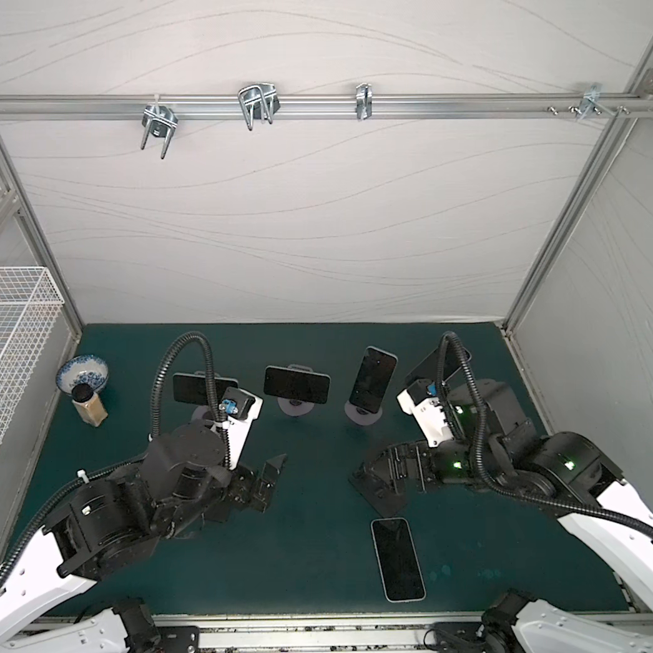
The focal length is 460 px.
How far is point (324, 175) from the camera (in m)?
0.952
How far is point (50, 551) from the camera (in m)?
0.425
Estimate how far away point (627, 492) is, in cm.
45.4
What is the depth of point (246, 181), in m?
0.956
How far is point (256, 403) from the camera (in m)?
0.549
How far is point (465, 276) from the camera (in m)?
1.165
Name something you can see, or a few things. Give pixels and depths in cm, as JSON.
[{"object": "white-edged phone", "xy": [402, 577], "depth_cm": 82.4}, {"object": "aluminium base rail", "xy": [163, 647], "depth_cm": 75.1}, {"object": "blue white bowl", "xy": [81, 368], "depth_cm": 110.3}, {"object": "upright phone on round stand", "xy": [376, 372], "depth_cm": 96.1}, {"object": "round stand of upright phone", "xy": [356, 414], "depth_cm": 106.2}]
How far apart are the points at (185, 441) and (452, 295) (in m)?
0.977
